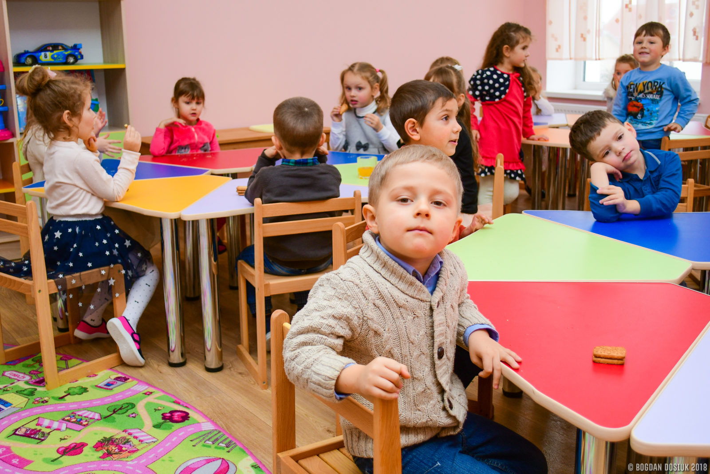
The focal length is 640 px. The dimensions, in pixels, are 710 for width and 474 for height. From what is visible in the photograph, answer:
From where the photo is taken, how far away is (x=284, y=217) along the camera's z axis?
233cm

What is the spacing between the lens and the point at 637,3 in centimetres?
519

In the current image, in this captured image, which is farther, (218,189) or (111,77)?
(111,77)

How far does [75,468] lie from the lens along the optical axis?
69.2 inches

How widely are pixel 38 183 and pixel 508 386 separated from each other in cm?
210

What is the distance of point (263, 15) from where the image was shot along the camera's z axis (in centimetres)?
490

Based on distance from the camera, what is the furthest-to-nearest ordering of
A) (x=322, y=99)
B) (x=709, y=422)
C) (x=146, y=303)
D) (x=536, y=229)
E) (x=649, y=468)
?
(x=322, y=99)
(x=146, y=303)
(x=536, y=229)
(x=649, y=468)
(x=709, y=422)

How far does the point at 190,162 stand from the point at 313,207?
4.35 feet

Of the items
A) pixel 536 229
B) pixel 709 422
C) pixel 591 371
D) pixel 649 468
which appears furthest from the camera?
pixel 536 229

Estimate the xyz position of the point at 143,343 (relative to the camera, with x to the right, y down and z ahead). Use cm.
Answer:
(-87, 44, 263)

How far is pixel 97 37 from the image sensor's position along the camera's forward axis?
423 centimetres

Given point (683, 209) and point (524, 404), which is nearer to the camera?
point (524, 404)

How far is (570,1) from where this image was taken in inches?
227

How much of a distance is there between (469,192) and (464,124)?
32 cm

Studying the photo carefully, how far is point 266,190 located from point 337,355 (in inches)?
51.5

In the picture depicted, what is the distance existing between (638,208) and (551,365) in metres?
1.14

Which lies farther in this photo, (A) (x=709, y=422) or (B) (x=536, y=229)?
(B) (x=536, y=229)

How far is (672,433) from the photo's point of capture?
0.85 metres

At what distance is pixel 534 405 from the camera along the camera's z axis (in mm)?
2121

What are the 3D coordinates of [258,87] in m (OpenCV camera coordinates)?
(-0.75, -1.16, 4.99)

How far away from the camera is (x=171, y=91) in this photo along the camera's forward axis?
4.57 metres

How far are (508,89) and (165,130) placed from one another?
1.93 metres

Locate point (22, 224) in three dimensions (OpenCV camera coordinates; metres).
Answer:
(-1.09, -0.04, 2.11)
